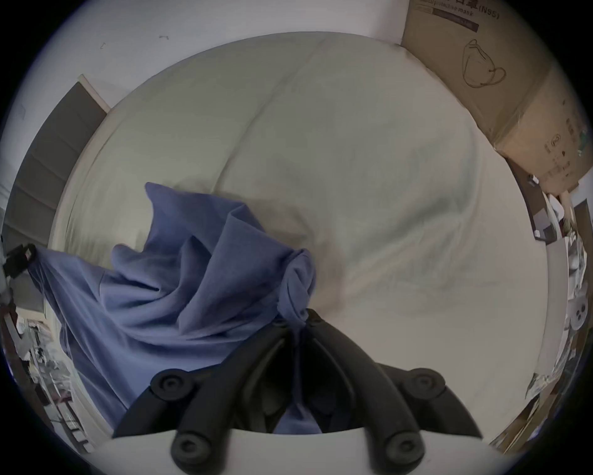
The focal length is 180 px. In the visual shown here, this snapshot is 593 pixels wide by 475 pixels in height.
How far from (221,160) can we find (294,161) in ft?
0.24

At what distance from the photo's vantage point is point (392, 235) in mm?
122

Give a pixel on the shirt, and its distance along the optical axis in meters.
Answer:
[222,274], 0.111 meters

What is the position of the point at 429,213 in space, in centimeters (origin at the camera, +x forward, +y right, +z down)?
(12.4, 11.5, -2.1)

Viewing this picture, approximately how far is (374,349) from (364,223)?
0.307 feet

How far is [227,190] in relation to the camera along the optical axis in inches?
5.57

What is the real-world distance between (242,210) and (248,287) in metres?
0.06

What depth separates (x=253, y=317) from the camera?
120 mm

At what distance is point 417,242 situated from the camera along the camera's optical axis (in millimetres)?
119

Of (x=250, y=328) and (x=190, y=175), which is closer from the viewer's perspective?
(x=250, y=328)

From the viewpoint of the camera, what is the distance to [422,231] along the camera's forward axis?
121mm

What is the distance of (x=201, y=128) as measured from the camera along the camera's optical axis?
174 millimetres

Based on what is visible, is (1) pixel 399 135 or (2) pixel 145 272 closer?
(2) pixel 145 272

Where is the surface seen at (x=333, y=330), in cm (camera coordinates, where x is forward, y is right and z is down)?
(8.0, 1.8, 4.6)

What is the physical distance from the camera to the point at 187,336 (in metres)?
0.11

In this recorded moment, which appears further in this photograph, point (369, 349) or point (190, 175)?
point (190, 175)

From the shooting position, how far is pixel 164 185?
15.3 centimetres

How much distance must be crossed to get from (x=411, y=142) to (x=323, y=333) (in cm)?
19.7
